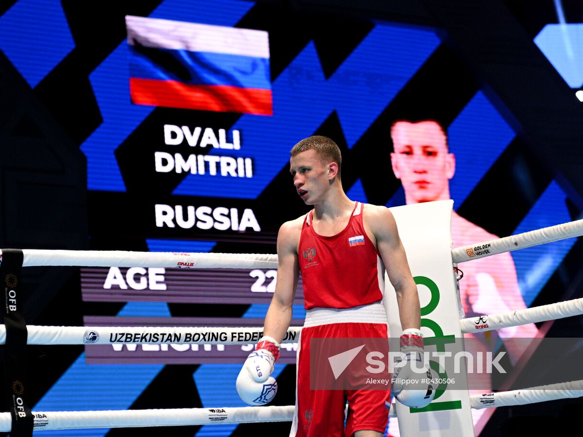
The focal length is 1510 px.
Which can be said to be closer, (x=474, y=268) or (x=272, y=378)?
(x=272, y=378)

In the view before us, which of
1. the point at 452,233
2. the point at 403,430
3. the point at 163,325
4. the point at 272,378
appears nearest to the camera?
the point at 272,378

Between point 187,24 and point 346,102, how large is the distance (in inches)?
62.5

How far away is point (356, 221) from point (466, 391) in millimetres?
1208

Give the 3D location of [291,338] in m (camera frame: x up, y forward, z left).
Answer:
(-0.55, 6.94, 0.00)

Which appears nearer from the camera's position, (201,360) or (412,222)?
(412,222)

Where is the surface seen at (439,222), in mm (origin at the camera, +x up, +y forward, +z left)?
(-17, 7257, -714)

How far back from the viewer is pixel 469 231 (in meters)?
12.9

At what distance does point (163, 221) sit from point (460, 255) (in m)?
3.93

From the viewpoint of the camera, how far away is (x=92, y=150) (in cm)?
1084

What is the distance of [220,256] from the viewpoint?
684 cm

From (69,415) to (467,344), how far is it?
7322 mm

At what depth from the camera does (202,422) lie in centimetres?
631

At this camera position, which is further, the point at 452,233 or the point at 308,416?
the point at 452,233

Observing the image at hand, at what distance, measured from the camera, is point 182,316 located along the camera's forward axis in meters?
10.8

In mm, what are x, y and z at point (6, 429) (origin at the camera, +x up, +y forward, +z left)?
(-781, 5590, 1059)

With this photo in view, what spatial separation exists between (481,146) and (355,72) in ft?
4.59

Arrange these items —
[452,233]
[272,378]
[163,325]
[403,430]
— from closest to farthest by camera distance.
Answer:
1. [272,378]
2. [403,430]
3. [163,325]
4. [452,233]

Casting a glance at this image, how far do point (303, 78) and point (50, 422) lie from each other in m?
6.99

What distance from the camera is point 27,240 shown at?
10.2 metres

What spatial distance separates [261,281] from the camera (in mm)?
11327

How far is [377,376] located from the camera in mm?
5931

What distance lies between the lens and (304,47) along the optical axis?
1258 cm
